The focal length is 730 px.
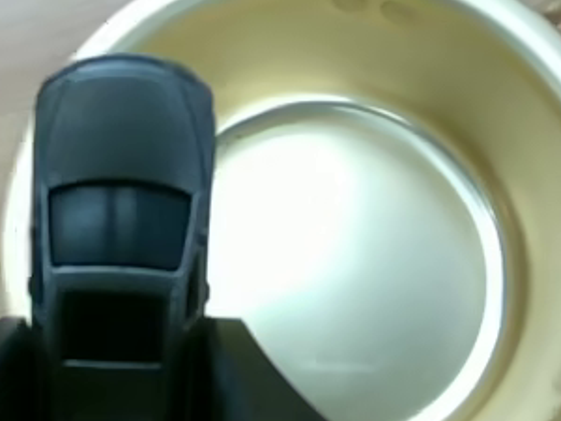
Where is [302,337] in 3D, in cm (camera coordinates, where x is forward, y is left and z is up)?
(23.8, -0.6, -4.0)

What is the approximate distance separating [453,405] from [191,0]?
0.462ft

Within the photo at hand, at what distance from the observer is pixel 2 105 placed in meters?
0.274

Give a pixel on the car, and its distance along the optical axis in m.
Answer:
[124,255], 0.096 m

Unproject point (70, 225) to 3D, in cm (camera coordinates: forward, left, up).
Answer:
(9.6, 2.8, -0.2)

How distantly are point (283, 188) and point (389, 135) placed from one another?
0.131 ft

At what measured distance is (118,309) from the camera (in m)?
0.098

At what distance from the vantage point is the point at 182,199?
0.098 meters

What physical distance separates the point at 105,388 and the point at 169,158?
0.034 meters

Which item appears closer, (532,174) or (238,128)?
(532,174)

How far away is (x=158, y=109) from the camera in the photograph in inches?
3.85

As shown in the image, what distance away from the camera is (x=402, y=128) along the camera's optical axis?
248 millimetres

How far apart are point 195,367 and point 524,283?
0.147 m

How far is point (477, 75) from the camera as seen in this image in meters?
0.211

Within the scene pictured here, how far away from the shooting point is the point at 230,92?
24.0 centimetres

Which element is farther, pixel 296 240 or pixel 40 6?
pixel 40 6

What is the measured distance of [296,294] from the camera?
0.241 meters

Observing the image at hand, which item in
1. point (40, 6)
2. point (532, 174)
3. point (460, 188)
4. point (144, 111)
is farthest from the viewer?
point (40, 6)
